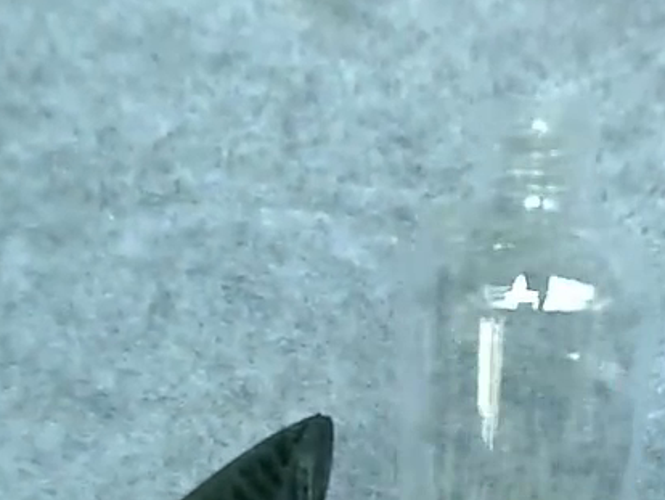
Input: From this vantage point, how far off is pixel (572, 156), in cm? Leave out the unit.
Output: 13
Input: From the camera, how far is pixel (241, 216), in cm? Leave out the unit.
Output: 14
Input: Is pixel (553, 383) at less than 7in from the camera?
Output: yep
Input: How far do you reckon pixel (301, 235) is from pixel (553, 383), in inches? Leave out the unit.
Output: 2
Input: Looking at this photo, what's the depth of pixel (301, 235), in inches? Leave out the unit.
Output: 5
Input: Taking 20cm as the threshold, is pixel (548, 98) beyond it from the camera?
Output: nope
